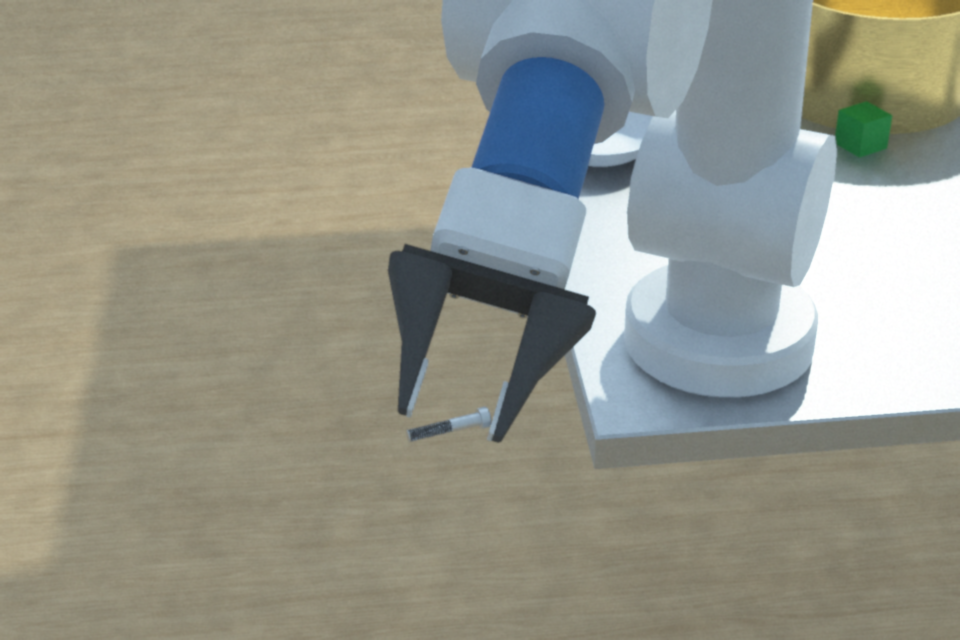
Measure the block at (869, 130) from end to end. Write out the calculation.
Real span ~ 4.8 cm
Opposite edges: (836, 125), (889, 133)
Span in the image = sqrt((889 - 836)**2 + (133 - 125)**2) = 54 px
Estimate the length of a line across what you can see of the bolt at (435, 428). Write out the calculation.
Real span ~ 3.8 cm
Opposite edges: (406, 436), (490, 416)
Span in the image = sqrt((490 - 406)**2 + (436 - 416)**2) = 86 px
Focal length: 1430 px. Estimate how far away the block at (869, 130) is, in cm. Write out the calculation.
Depth = focal length * real span / span in the image = 1430 * 4.8 / 54 = 127.1 cm
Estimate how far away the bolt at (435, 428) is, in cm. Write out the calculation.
Depth = focal length * real span / span in the image = 1430 * 3.8 / 86 = 63.2 cm
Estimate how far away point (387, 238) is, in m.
2.589
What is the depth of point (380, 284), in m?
2.461
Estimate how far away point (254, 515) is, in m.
1.976
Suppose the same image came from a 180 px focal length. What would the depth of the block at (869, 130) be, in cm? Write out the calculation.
Depth = focal length * real span / span in the image = 180 * 4.8 / 54 = 16.0 cm
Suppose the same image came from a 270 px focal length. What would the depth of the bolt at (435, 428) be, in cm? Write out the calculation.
Depth = focal length * real span / span in the image = 270 * 3.8 / 86 = 11.9 cm
